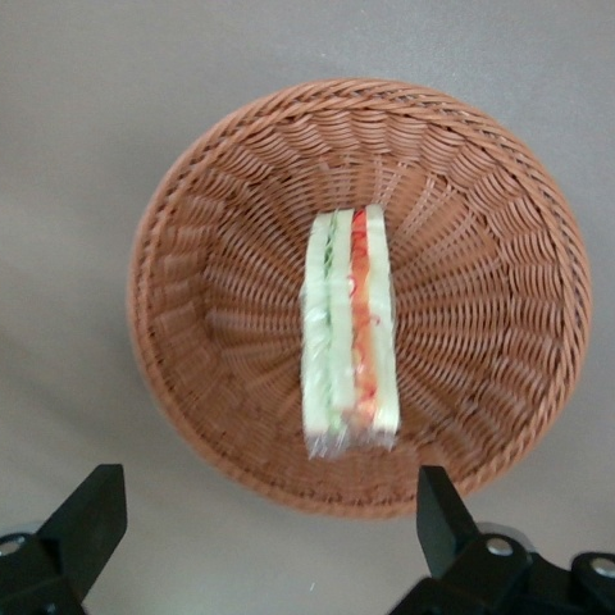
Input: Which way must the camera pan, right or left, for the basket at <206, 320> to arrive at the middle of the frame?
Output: left
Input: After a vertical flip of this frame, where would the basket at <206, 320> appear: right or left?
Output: left
